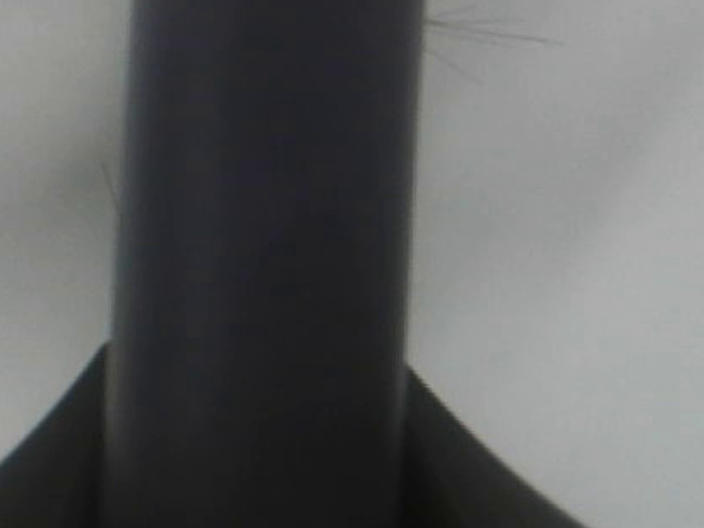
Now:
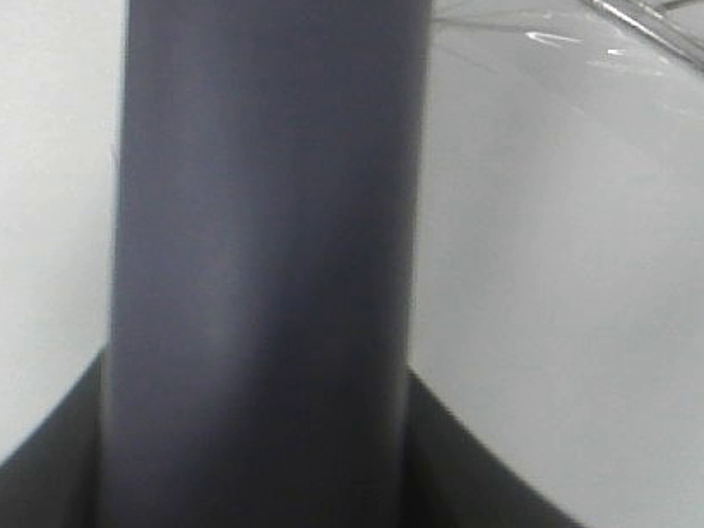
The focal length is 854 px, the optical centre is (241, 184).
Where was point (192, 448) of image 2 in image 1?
moved
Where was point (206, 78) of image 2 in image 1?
moved
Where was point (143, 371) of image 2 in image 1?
moved
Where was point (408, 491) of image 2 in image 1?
on the gripper
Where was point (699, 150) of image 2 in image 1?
out of view
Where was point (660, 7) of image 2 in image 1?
out of view
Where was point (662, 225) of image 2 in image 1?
out of view
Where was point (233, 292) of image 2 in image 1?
moved
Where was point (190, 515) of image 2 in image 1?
moved
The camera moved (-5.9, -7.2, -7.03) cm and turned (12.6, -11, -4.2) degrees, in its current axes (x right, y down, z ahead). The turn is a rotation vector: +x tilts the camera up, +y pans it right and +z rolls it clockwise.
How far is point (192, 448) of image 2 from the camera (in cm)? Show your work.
Match in image 1: it moved, so can't triangulate
Estimated depth ~ 8.2 cm
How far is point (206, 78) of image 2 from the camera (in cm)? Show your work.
Match in image 1: it moved, so can't triangulate
Estimated depth ~ 8.1 cm
